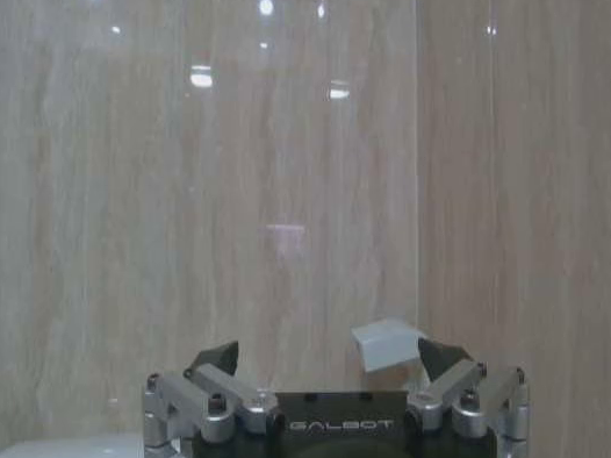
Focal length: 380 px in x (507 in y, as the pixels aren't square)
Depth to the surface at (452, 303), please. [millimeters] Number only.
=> 621
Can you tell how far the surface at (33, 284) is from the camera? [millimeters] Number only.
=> 676
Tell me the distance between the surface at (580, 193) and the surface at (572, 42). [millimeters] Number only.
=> 122
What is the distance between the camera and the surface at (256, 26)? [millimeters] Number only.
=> 763
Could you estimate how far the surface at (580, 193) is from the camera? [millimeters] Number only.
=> 371
